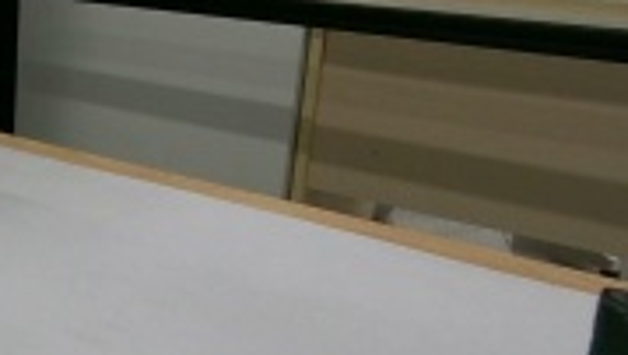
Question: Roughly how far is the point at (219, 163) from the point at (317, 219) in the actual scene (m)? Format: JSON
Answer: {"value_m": 1.14}

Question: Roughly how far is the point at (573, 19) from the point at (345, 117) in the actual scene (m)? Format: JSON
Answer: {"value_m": 0.43}

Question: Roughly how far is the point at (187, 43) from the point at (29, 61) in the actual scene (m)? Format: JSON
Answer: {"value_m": 0.46}

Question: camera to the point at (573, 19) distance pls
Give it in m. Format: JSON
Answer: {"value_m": 1.40}

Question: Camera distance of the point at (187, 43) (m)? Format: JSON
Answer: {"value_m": 1.67}

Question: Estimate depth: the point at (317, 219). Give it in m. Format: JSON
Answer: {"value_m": 0.58}

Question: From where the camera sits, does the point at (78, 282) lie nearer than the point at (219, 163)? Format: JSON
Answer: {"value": true}

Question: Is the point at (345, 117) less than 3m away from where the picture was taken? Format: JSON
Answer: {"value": true}

